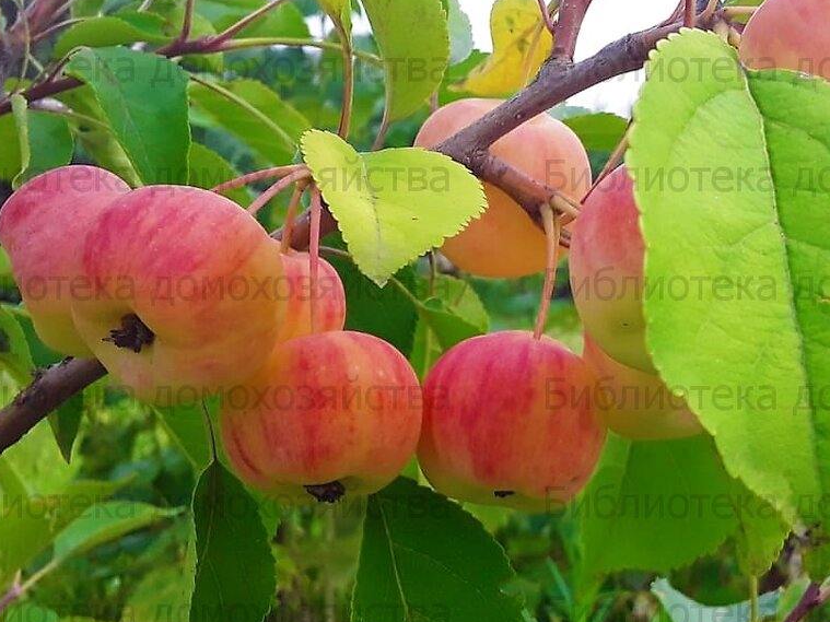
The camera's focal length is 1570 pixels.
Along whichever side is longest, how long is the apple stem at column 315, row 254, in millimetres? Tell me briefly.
Around 33 mm, longest side.
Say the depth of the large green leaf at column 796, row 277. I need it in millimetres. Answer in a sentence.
I'd say 259 mm.
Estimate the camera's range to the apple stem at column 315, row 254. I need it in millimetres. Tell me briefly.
Roughly 347 mm.
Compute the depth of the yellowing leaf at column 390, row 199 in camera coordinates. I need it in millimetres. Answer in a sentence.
The yellowing leaf at column 390, row 199 sits about 302 mm away.
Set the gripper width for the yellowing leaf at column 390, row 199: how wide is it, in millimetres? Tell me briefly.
About 26 mm.
